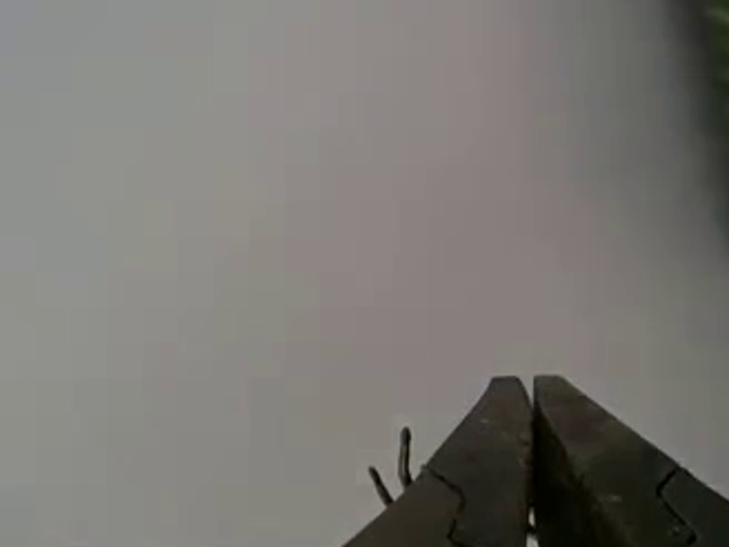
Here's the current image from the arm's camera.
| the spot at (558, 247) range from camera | 0.196 meters |
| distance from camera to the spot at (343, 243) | 0.196 meters |
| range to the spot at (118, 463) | 0.205 meters |
